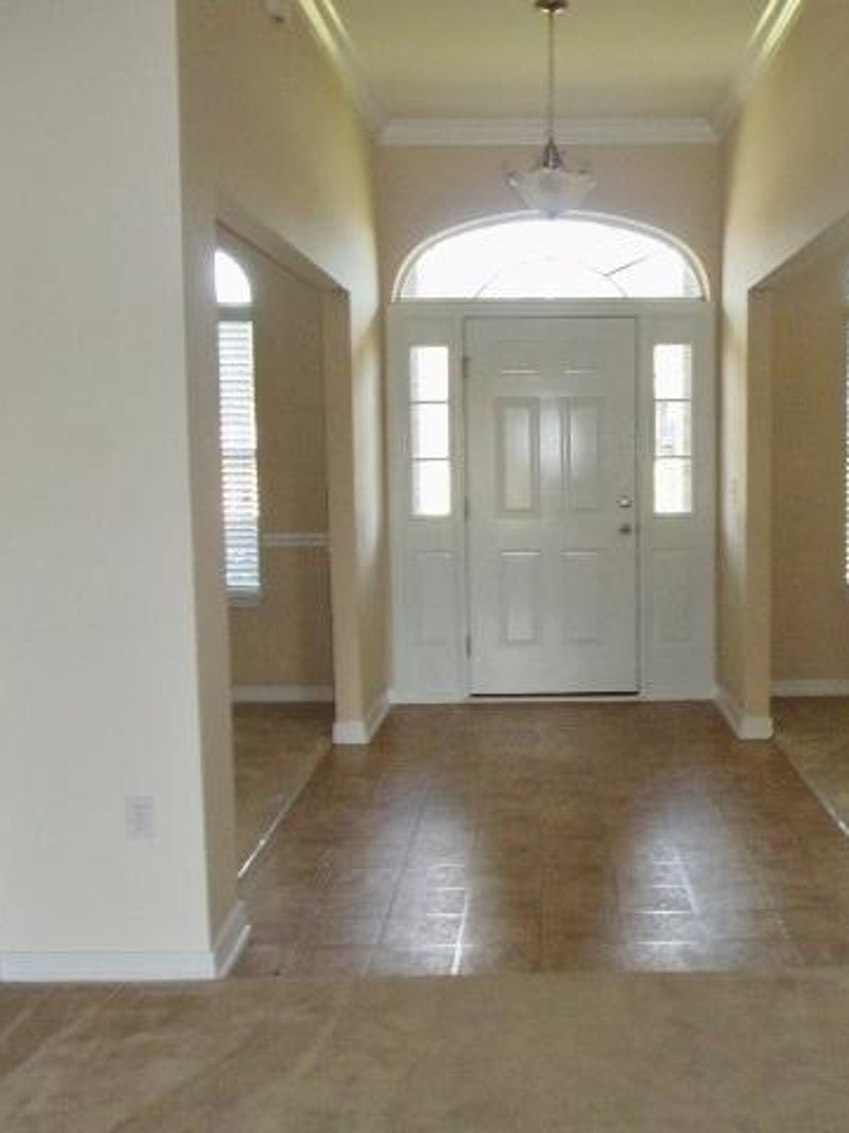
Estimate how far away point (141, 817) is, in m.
3.25
